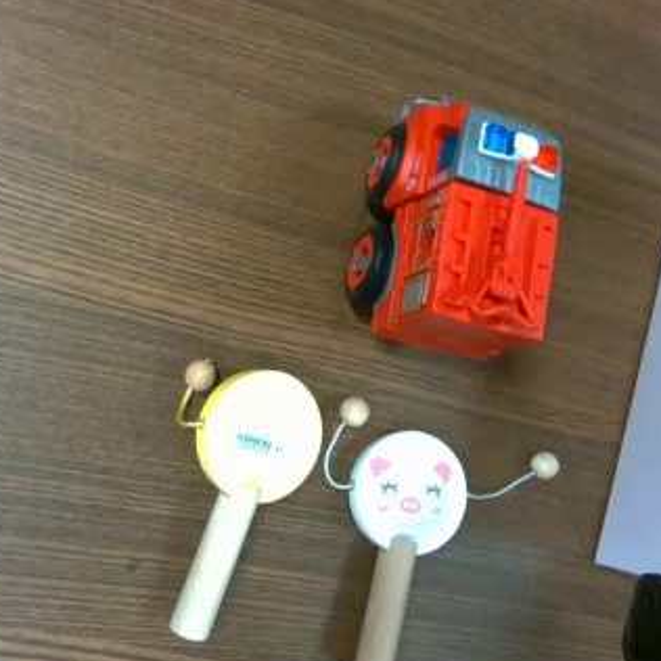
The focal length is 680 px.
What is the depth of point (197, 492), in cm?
26.1
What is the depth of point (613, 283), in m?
0.33
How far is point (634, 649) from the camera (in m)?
0.09
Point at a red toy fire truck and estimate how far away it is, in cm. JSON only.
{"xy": [450, 272], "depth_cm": 22.4}
